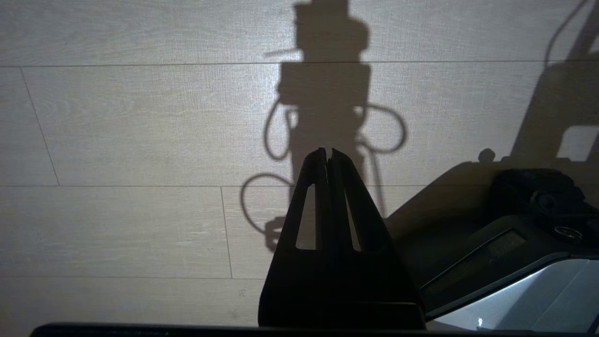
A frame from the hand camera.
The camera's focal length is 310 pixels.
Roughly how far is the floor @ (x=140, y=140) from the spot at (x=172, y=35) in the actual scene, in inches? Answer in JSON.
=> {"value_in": 6.8}
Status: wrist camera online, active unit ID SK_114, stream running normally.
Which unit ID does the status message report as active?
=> SK_114
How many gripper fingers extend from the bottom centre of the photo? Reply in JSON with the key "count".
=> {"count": 2}
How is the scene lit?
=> It is dimly lit, with a light casting distinct dark shadows across the floor.
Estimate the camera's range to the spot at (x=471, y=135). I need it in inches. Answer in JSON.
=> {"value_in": 18.9}
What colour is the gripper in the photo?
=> Black
